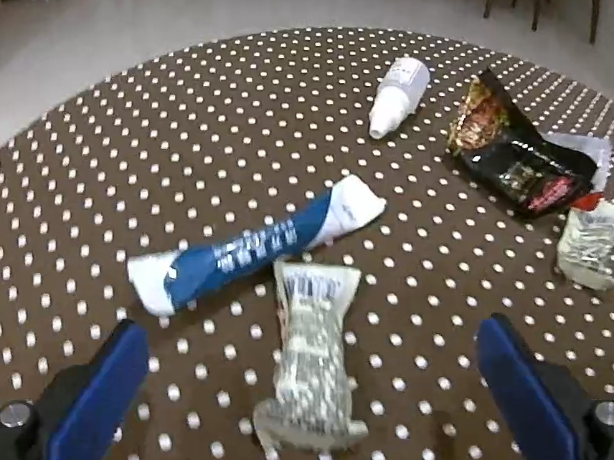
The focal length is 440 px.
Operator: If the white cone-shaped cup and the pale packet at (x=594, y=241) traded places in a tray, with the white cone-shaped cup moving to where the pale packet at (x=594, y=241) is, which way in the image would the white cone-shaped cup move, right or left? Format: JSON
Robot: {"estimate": "right"}
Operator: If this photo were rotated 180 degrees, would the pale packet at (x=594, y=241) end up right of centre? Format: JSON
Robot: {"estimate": "no"}
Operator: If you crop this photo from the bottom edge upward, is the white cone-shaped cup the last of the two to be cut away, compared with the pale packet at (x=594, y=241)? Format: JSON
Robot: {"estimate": "yes"}
